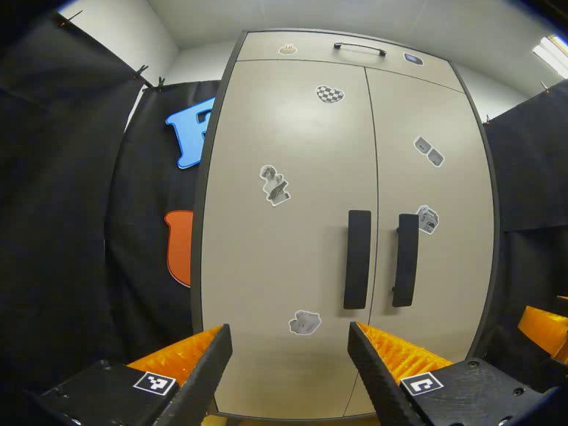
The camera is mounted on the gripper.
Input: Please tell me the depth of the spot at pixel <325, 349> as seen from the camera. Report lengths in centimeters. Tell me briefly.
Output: From where the picture was taken, the spot at pixel <325, 349> is about 29.3 centimeters away.
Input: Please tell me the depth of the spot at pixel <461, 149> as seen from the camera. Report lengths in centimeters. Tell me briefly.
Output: From where the picture was taken, the spot at pixel <461, 149> is about 32.9 centimeters away.
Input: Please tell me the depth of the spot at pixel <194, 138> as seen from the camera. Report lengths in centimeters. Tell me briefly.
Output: From where the picture was taken, the spot at pixel <194, 138> is about 78.5 centimeters away.
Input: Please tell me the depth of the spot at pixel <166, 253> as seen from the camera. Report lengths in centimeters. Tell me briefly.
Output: From where the picture was taken, the spot at pixel <166, 253> is about 69.7 centimeters away.
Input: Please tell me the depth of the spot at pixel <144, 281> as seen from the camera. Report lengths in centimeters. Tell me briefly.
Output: From where the picture was taken, the spot at pixel <144, 281> is about 67.0 centimeters away.
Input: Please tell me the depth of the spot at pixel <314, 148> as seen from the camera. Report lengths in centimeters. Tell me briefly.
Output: From where the picture was taken, the spot at pixel <314, 148> is about 33.4 centimeters away.
